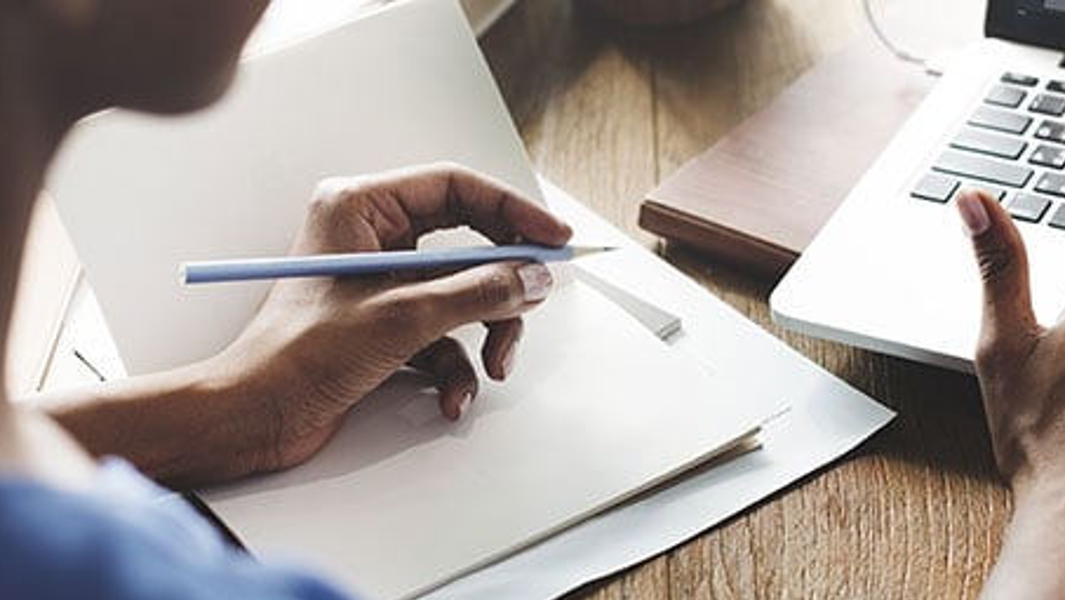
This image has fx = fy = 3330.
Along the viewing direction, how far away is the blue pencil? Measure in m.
1.18 m
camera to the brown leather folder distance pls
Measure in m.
1.34 m
